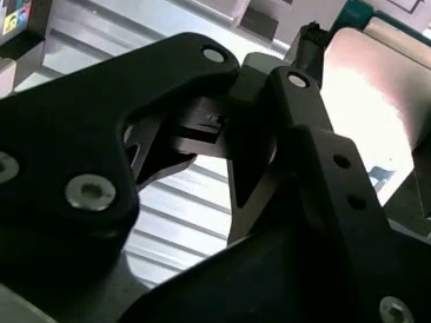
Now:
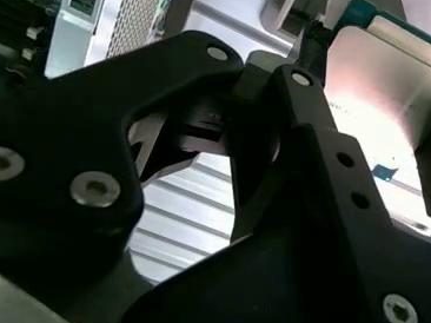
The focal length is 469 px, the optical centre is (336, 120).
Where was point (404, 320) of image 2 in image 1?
on the gripper
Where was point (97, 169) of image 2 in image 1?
on the gripper
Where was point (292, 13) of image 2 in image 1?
out of view
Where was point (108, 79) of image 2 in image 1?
on the gripper
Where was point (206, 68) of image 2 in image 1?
on the gripper
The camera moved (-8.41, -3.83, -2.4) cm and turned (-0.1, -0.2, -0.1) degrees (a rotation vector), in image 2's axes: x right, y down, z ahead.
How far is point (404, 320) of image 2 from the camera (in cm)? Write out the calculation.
Match in image 1: it moves with the camera, so can't triangulate
Depth by eye ≈ 6.7 cm
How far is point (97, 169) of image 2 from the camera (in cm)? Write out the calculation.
Match in image 1: it moves with the camera, so can't triangulate
Depth by eye ≈ 7.0 cm
